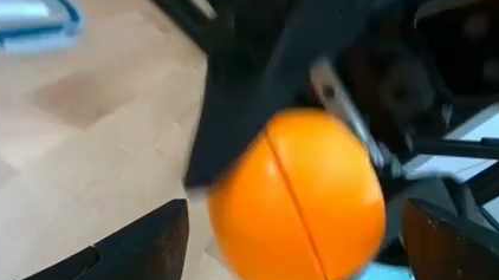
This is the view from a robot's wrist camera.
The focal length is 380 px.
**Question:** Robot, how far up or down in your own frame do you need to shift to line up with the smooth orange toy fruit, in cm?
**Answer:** 0.7 centimeters up.

